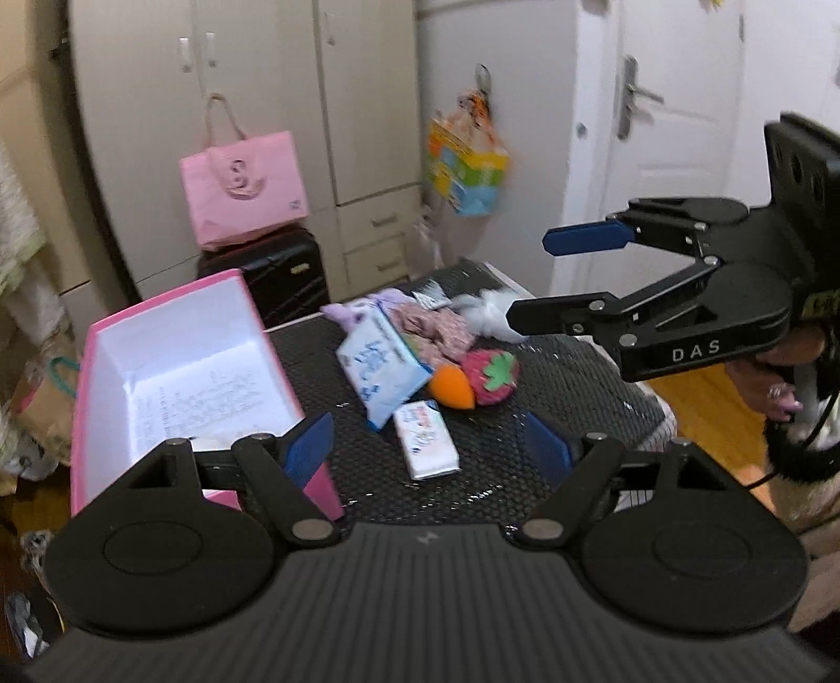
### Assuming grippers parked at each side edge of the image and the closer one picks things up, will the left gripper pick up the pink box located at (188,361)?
Yes.

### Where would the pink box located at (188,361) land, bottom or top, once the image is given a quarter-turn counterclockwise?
Bottom.

